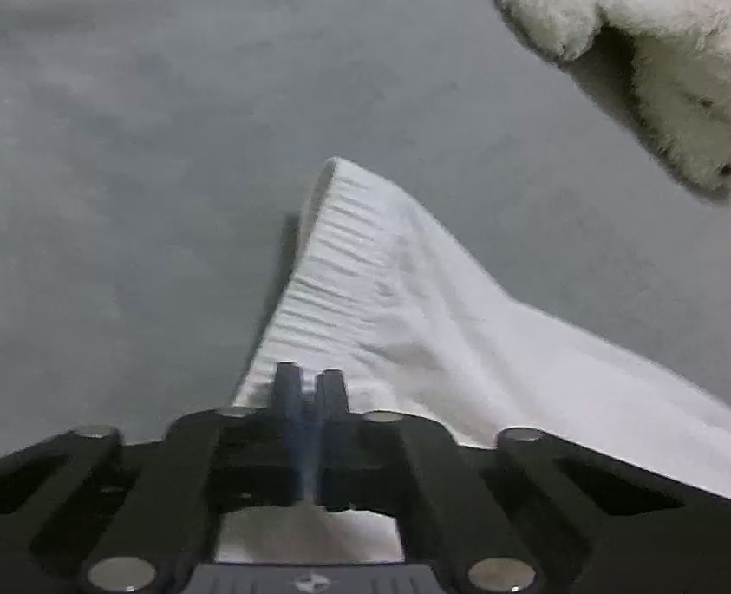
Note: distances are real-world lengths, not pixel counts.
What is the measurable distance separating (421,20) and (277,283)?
0.18m

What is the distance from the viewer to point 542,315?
0.23 meters

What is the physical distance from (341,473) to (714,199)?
0.37 m

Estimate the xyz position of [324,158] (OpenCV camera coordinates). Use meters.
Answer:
(-0.014, -0.048, 0.221)

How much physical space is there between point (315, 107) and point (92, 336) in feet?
0.40

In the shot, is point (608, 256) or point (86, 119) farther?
point (608, 256)

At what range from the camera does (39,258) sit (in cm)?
15.5

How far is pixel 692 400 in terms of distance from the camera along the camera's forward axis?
258 mm

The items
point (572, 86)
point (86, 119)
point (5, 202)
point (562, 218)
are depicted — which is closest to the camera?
point (5, 202)

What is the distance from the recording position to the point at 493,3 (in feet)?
1.13

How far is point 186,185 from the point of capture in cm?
18.8

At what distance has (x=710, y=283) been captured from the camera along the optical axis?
0.32 meters

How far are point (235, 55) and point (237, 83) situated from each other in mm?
15

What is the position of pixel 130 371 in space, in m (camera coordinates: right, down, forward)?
(-0.059, 0.020, 0.156)

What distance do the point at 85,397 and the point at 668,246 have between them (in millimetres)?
287

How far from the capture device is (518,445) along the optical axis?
0.10m

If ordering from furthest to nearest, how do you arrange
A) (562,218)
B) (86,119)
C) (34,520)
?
(562,218) → (86,119) → (34,520)

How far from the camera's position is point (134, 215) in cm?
17.5

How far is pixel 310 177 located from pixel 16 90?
0.334 feet

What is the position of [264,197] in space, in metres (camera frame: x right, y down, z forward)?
(-0.032, -0.031, 0.201)

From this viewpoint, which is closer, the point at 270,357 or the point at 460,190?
the point at 270,357

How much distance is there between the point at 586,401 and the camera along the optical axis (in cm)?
22.2

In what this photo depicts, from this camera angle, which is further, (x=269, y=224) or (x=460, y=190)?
(x=460, y=190)
